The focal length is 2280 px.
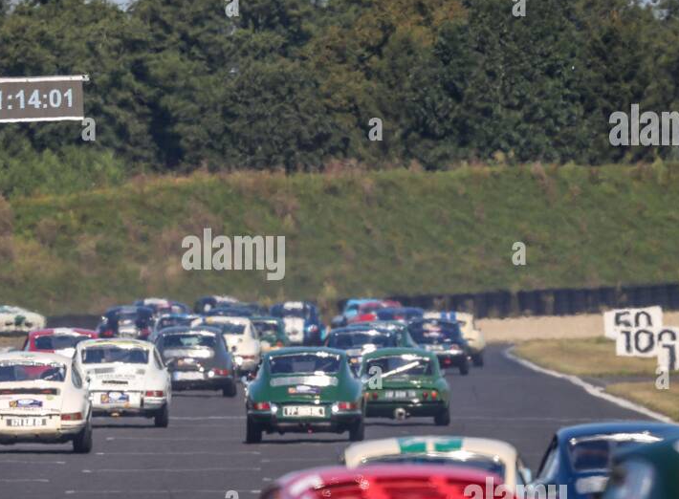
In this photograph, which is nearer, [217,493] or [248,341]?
[217,493]

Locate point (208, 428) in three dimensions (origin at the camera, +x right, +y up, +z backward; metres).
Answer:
(-2.19, -3.00, -38.01)

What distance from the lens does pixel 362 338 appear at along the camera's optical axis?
4961 cm

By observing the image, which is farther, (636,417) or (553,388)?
(553,388)

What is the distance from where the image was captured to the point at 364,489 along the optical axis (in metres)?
12.9

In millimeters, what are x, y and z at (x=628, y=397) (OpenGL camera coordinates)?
(5726, -2930, -45450)

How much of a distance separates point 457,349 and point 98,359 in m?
19.9

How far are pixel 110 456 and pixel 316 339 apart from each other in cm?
3530

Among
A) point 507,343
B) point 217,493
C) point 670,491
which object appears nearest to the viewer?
point 670,491

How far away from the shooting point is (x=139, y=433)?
37.2 meters

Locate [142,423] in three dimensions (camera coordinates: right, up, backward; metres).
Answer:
(-3.45, -3.05, -39.67)

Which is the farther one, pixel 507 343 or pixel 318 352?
pixel 507 343

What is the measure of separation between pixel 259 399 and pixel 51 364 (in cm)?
334

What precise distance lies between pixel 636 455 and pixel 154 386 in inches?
1043

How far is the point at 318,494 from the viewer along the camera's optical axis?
12849mm

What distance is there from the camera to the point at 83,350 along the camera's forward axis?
1501 inches

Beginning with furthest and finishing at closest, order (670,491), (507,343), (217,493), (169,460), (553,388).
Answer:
(507,343), (553,388), (169,460), (217,493), (670,491)

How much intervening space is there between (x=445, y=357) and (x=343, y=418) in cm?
2307

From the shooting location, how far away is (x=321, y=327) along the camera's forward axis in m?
70.5

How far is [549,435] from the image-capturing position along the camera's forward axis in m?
34.8

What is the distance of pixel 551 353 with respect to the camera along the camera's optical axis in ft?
227

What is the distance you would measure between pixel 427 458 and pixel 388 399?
19.7m

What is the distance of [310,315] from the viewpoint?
69.8 metres
